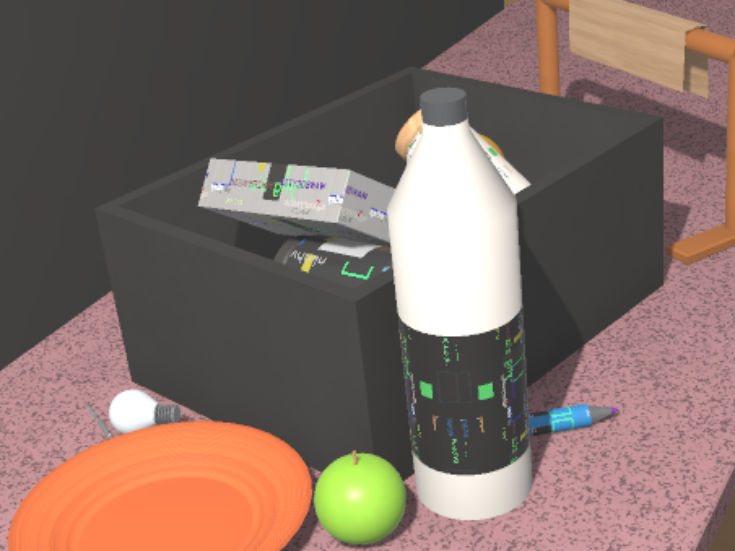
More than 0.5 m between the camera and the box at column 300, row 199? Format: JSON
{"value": true}
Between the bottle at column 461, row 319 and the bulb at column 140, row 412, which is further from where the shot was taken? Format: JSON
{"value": "bulb"}
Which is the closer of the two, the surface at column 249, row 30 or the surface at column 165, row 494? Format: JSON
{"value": "surface at column 165, row 494"}
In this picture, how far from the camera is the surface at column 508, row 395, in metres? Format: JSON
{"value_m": 0.92}
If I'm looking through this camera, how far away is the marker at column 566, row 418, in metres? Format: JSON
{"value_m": 1.03}
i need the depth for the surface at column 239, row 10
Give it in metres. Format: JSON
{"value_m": 1.83}
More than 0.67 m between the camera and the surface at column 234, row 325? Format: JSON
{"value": true}
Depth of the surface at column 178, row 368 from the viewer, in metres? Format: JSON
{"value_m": 1.12}
